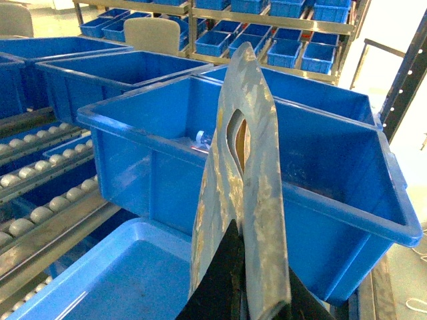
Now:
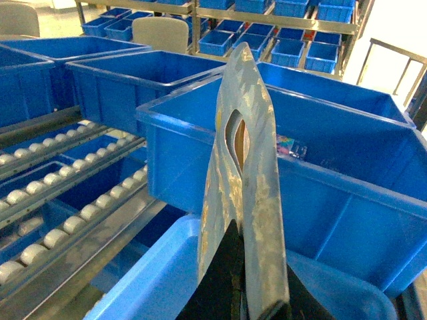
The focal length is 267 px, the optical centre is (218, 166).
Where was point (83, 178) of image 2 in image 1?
[45, 179]
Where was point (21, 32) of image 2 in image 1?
[14, 32]
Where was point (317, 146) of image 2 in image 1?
[285, 148]
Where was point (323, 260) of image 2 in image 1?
hidden
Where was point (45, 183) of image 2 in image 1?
[2, 184]
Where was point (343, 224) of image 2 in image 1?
hidden
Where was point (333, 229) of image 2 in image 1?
hidden
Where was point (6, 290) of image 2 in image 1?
out of view
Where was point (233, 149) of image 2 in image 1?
moved
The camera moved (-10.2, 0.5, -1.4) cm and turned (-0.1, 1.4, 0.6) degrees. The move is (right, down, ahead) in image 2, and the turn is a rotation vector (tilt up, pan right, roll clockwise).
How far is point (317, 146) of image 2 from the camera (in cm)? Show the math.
In image 1: (285, 148)
Lens distortion: small
Corrected for the turn = (285, 148) rotated by (0.1, -1.4, -0.6) degrees = (278, 147)
Shift in x = 278 - 317 = -39 px
Pixels from centre = 278 - 218 = 60 px
Depth = (focal length · move right - pixels from centre · move ahead) / shift = (267 · (-10.2) - 60 · (-1.4)) / (-39) = (-2723.4 - (-84)) / (-39) = -2639.4 / (-39) = 67.7 cm
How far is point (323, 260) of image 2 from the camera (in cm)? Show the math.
In image 1: hidden, so can't triangulate
Depth ≈ 40.7 cm
